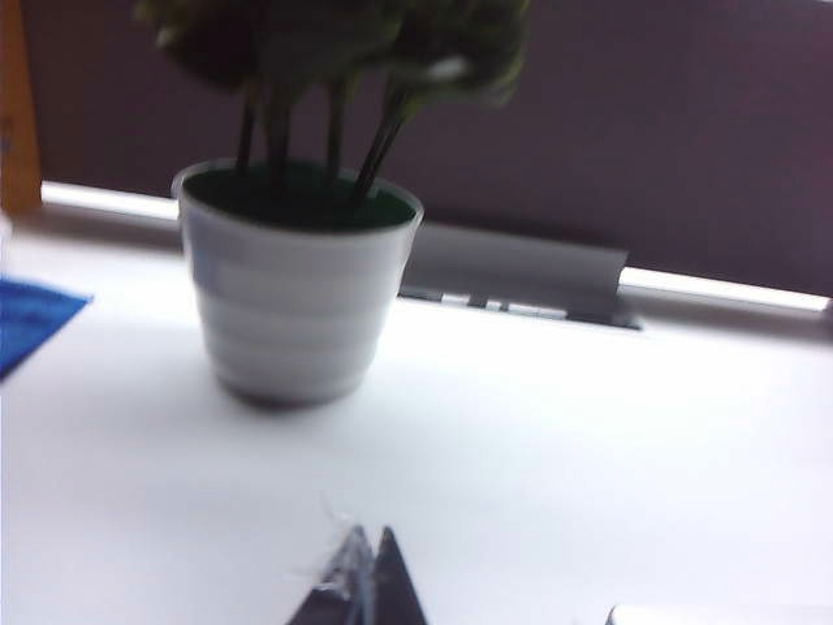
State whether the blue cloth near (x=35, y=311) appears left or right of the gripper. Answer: left
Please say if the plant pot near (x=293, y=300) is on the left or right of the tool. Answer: left
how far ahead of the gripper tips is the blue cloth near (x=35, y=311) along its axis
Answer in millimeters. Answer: 321 mm
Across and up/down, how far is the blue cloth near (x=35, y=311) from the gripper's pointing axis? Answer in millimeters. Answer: left by 286 mm and down by 134 mm
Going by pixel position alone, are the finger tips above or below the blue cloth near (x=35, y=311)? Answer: below
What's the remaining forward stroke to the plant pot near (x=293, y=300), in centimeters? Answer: 24.3 cm
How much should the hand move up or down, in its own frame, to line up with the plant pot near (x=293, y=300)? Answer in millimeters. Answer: down by 82 mm
